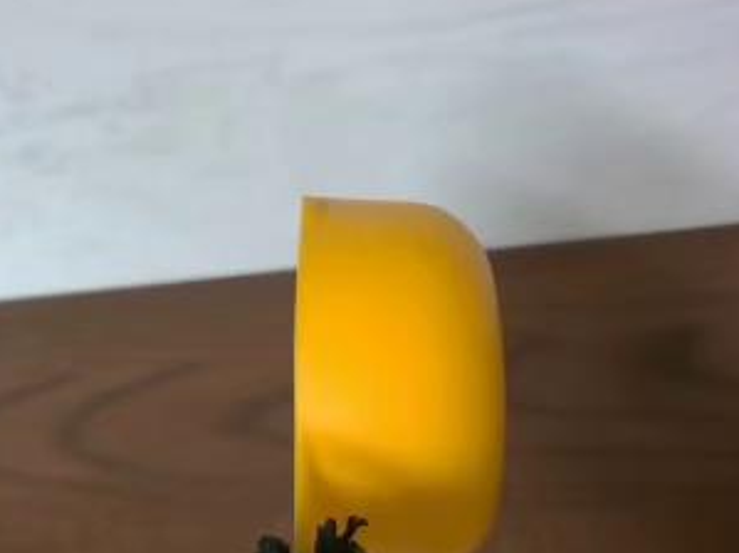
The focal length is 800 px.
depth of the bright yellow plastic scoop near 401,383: 4.3 in
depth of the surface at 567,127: 16.5 in
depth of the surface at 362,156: 17.1 in
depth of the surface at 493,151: 17.0 in
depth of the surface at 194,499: 16.2 in
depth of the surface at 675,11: 14.6 in
